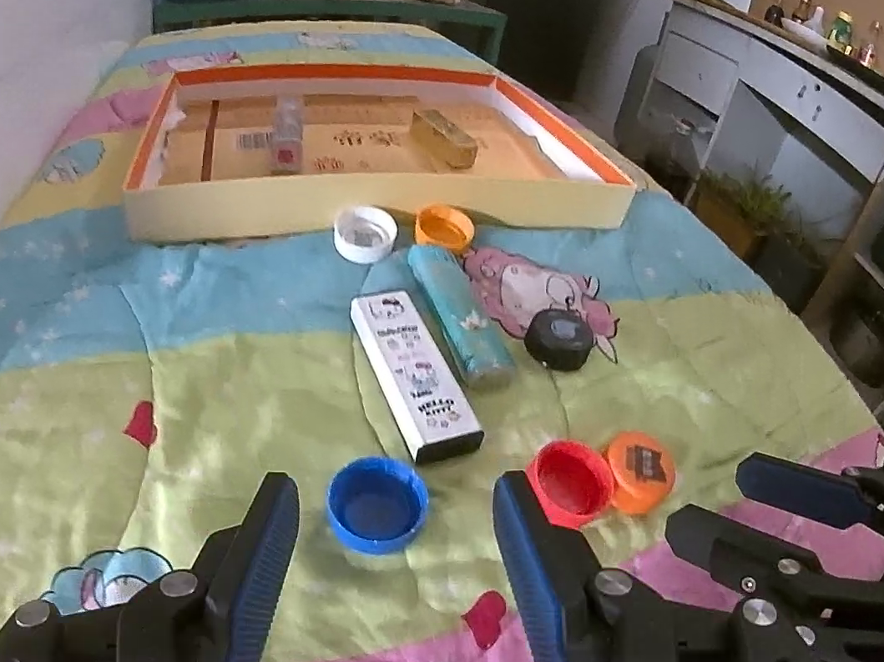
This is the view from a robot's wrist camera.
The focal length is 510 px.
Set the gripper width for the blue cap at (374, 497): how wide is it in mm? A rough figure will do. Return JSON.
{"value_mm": 30}
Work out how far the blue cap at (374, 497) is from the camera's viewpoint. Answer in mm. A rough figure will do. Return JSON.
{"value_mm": 159}
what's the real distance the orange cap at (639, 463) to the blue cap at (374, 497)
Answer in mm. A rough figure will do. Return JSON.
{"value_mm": 95}
